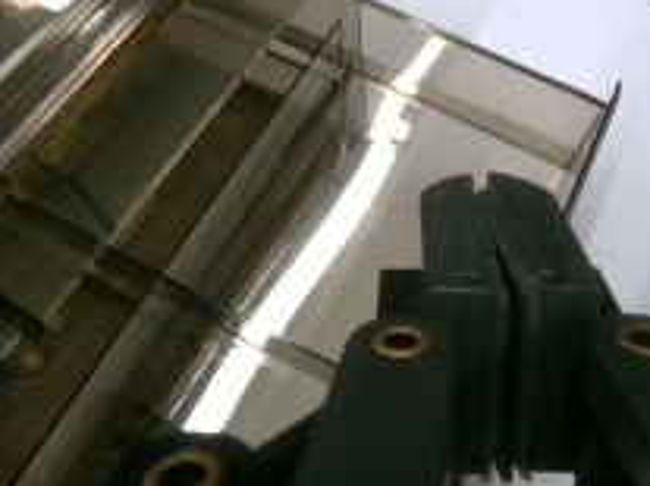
Where along the depth axis is the point at x=535, y=108, counting from the camera?
=> 14.6 centimetres.
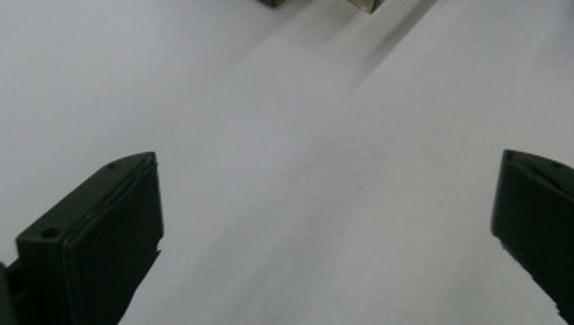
Where along the depth axis is the point at x=349, y=236, counting from the camera?
=> 18.6 centimetres.
